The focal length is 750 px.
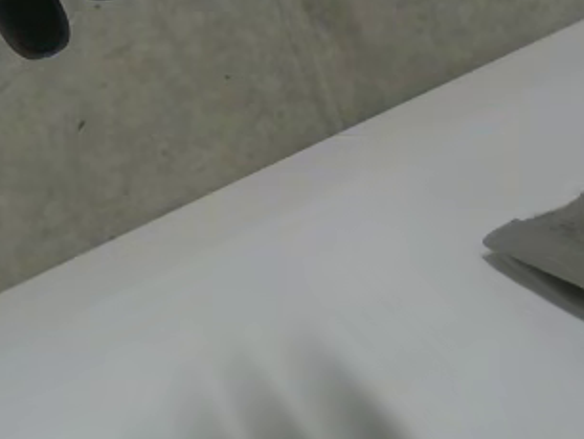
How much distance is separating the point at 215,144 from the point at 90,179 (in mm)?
111

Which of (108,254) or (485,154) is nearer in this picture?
(485,154)

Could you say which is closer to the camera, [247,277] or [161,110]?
[247,277]

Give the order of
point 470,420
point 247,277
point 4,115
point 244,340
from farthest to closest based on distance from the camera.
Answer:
point 4,115 > point 247,277 > point 244,340 > point 470,420

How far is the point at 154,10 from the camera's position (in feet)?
2.103

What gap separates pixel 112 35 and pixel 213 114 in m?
0.106

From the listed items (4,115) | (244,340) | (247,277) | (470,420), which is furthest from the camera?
(4,115)

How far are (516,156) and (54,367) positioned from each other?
0.301 metres

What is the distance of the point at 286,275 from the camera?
1.399 feet

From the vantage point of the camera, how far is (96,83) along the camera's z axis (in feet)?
2.098

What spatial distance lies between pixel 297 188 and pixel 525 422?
1.180 feet

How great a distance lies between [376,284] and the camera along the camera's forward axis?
14.53 inches

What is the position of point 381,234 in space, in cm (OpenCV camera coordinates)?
(5.1, 0.9, 42.4)

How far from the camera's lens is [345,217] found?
0.474 m

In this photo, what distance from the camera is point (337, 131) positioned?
0.705 metres

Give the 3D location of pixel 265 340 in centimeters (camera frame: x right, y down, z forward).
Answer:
(-1.3, 5.9, 36.5)

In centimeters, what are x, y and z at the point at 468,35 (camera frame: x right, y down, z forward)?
(17.2, -17.9, 72.4)

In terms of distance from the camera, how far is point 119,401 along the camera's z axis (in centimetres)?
36.9

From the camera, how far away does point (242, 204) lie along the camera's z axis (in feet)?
1.974

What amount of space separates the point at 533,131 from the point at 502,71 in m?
0.212

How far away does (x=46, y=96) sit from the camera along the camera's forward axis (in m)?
0.631

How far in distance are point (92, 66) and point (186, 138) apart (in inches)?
3.85
